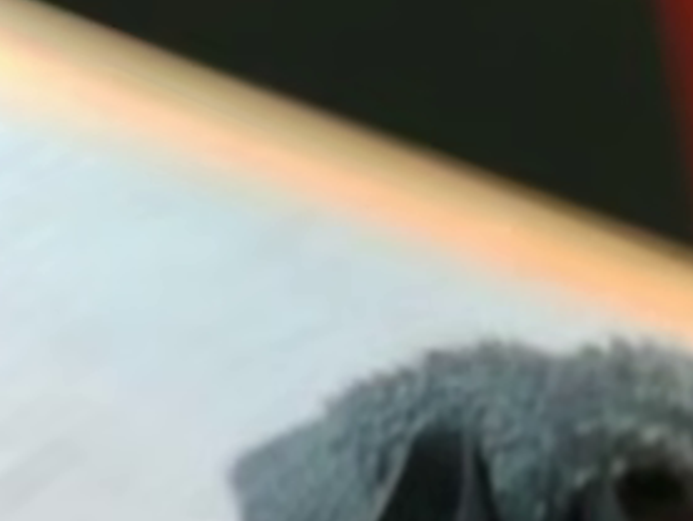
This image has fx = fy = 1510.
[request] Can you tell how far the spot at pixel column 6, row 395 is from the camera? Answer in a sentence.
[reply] From the lens, the spot at pixel column 6, row 395 is about 20.2 inches away.
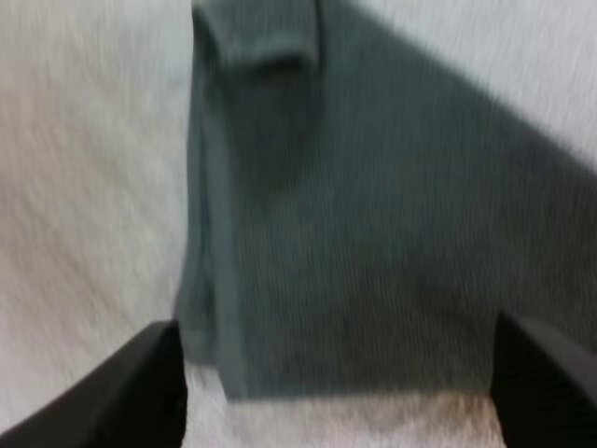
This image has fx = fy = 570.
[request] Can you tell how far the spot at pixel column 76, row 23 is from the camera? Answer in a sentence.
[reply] From the lens, the spot at pixel column 76, row 23 is about 13.3 inches away.
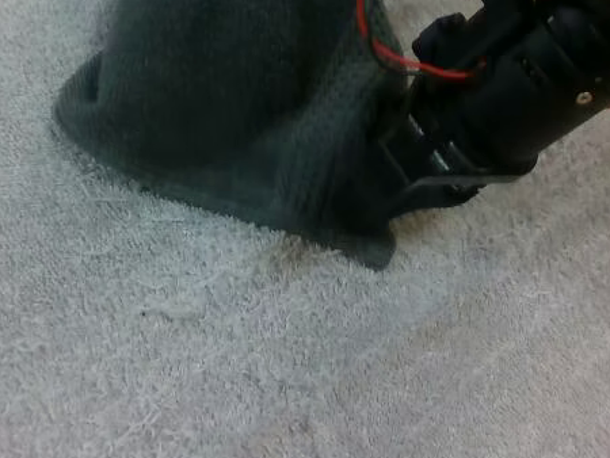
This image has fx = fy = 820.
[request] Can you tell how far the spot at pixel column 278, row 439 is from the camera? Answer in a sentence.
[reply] From the lens, the spot at pixel column 278, row 439 is about 13.5 inches away.
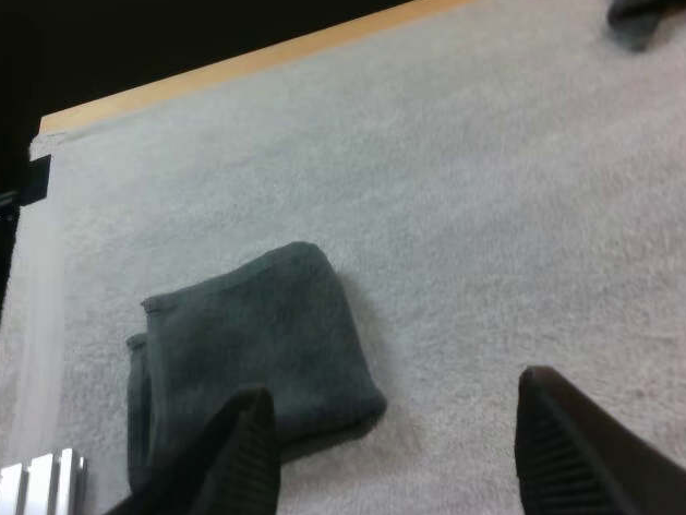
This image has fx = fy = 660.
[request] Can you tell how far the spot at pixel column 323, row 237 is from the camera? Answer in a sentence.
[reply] From the lens, the spot at pixel column 323, row 237 is about 21.0 inches away.
